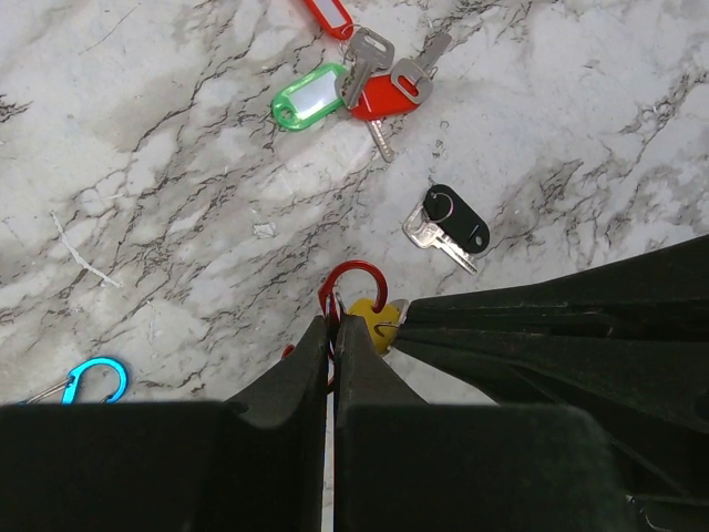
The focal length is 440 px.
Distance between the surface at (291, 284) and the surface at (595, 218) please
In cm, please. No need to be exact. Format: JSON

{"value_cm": 20}

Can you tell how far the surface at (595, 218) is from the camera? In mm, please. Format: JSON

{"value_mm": 284}

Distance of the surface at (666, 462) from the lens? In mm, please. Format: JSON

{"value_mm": 100}

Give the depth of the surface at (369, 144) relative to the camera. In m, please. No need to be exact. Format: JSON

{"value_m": 0.24}

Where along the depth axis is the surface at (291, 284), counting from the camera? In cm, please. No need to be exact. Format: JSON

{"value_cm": 22}

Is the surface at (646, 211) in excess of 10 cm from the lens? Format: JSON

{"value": true}

